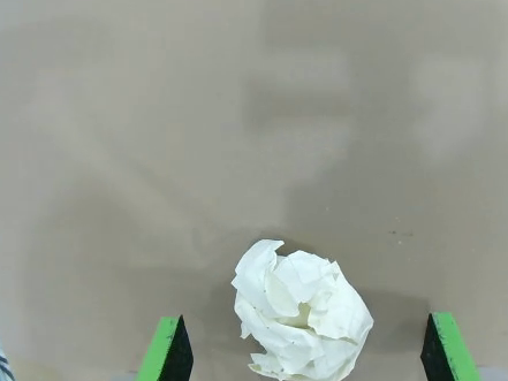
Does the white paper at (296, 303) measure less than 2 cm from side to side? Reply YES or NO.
NO.
